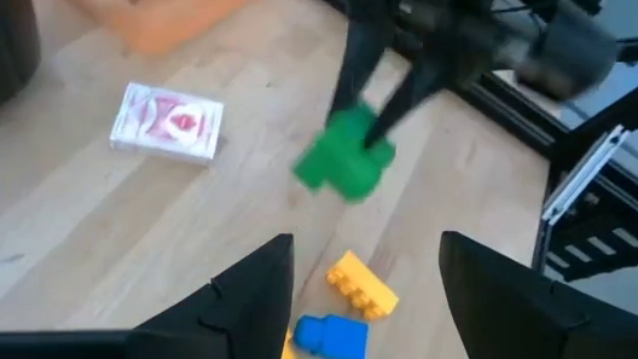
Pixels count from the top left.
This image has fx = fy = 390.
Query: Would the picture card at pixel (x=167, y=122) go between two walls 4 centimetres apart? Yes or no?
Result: no
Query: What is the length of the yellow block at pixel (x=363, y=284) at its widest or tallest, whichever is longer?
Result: 7 centimetres
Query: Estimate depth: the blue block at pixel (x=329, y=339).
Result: 32 centimetres
